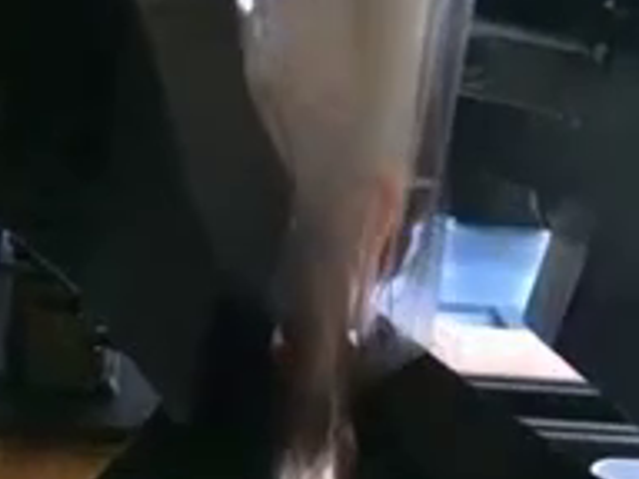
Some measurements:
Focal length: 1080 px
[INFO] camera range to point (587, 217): 12.2cm
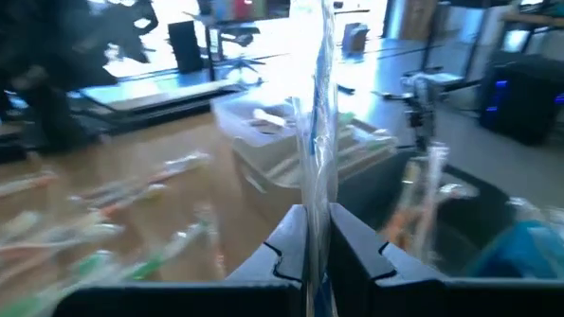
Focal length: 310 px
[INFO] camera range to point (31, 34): 34.0cm
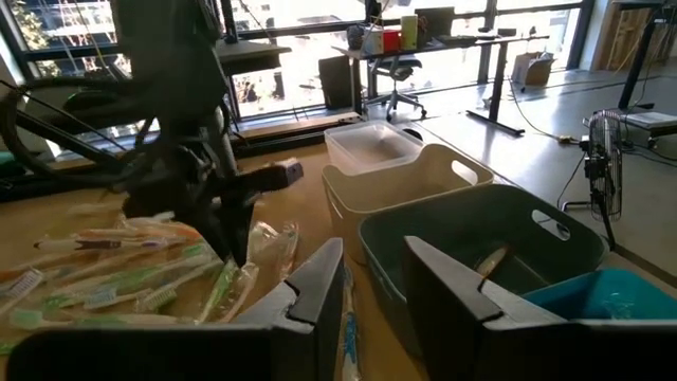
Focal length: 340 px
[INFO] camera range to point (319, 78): 357.8cm
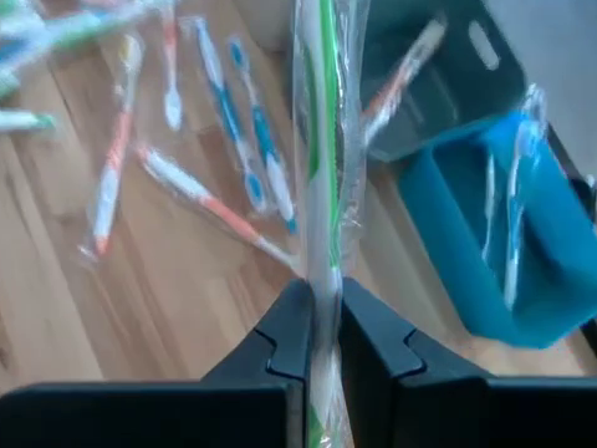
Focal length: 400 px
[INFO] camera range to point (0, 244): 27.3cm
